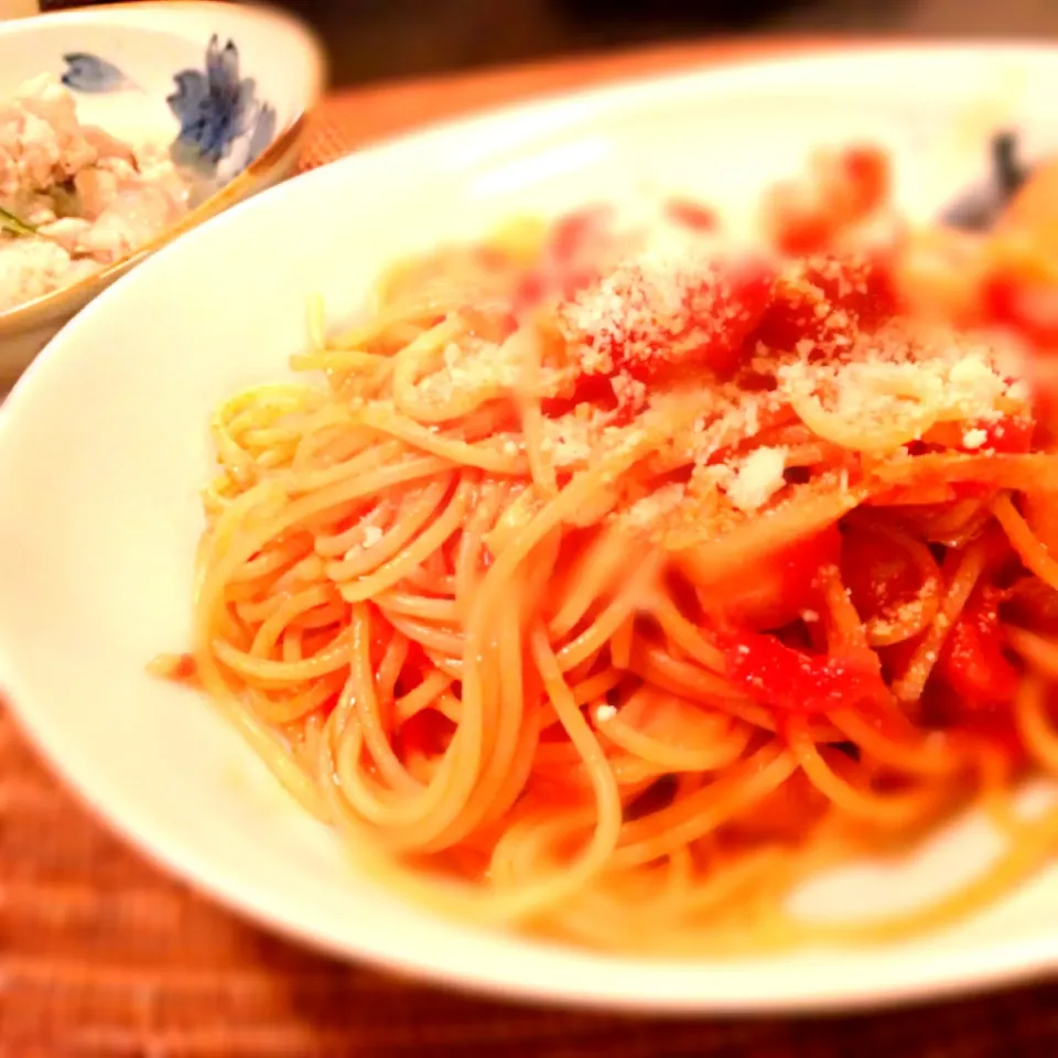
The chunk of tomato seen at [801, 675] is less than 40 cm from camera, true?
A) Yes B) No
A)
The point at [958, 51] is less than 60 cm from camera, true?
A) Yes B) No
A)
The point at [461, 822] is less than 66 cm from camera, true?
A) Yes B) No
A)
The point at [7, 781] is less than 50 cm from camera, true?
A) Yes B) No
A)
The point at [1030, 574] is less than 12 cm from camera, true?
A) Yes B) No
B)
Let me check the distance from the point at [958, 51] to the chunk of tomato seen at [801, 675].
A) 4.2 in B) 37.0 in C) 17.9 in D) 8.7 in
A)
